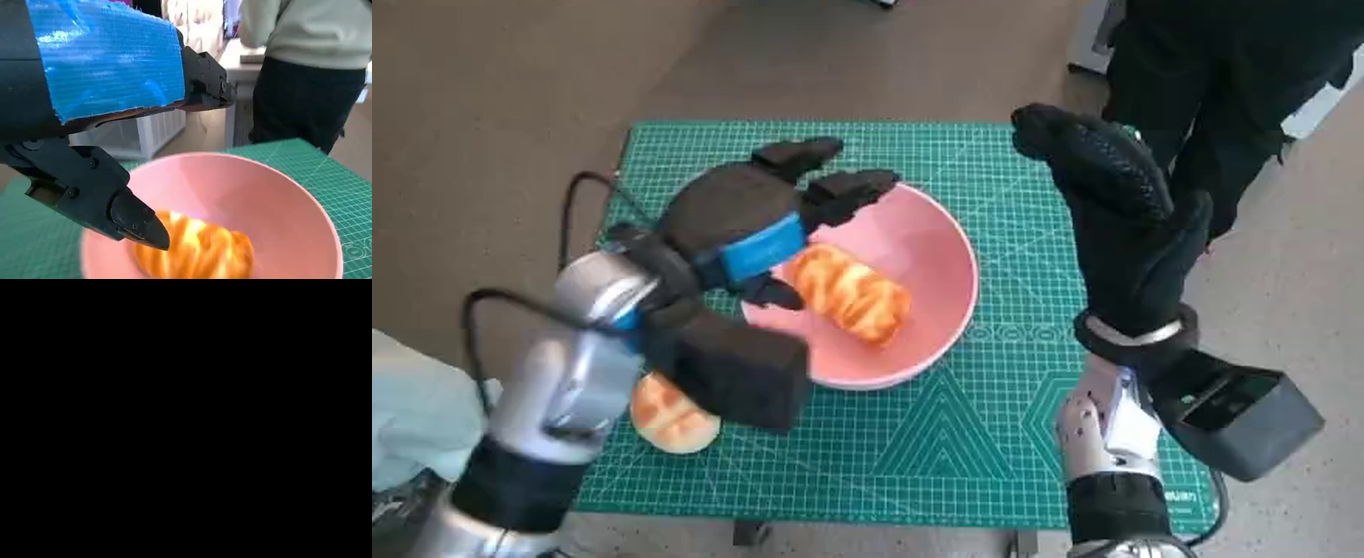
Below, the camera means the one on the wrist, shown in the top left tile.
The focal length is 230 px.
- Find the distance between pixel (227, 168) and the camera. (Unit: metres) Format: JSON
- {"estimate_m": 0.267}
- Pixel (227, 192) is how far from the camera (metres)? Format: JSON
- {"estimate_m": 0.270}
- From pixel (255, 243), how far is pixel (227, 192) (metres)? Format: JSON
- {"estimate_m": 0.061}
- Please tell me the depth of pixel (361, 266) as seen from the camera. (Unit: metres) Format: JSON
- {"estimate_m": 0.238}
